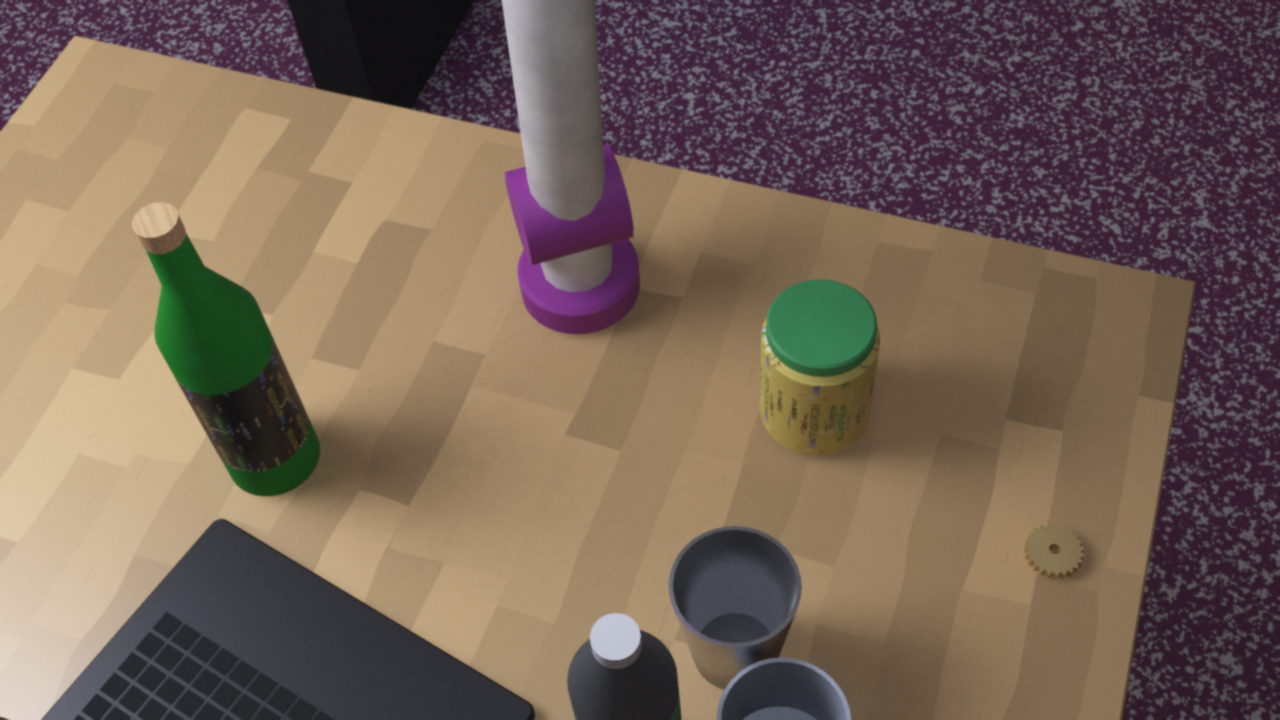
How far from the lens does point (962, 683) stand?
1074mm

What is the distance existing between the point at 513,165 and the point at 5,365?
1.575 feet

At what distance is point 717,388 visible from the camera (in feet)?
4.037

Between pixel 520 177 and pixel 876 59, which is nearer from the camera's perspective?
pixel 520 177

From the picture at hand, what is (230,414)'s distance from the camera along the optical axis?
1.095 meters

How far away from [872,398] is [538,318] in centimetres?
29.4

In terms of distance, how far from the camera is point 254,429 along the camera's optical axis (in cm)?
111.7

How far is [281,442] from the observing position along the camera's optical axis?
3.764ft

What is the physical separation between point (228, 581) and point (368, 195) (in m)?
0.402

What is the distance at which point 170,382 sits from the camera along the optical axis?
4.150 ft

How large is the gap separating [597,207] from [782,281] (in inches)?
8.02

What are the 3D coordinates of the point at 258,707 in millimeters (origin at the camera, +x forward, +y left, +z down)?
(1081, 278, 253)

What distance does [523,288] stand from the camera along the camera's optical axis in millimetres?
1260

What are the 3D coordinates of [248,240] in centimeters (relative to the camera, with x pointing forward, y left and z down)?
(135.0, 35.6, -10.9)

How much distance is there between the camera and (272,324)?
4.246ft

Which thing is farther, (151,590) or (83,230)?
(83,230)

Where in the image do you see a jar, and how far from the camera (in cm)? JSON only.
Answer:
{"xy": [818, 366], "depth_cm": 108.7}

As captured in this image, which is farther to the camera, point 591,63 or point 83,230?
point 83,230
